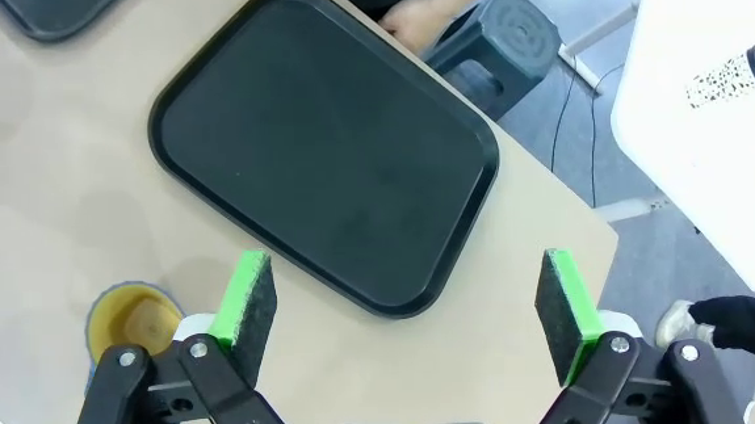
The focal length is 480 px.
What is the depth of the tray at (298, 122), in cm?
50.9
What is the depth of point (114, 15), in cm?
41.2
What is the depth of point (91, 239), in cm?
35.3
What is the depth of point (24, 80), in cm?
35.1
